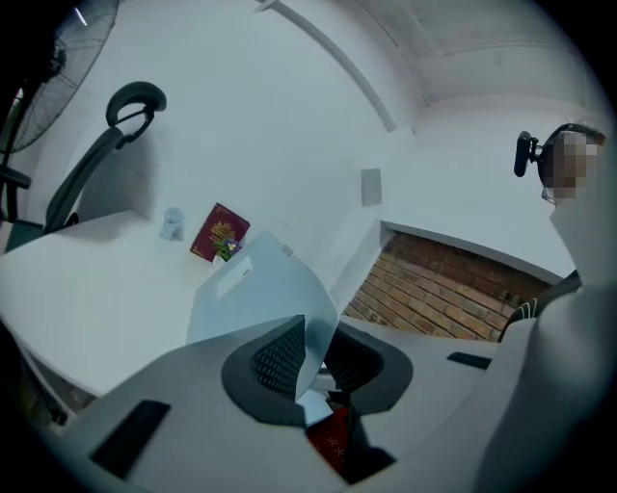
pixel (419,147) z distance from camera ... 80.8 centimeters
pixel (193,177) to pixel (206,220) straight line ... 18.3 centimeters
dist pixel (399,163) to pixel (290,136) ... 75.0 centimeters
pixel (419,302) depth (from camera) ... 57.2 centimeters
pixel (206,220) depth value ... 48.3 centimeters
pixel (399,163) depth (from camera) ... 82.6 centimeters
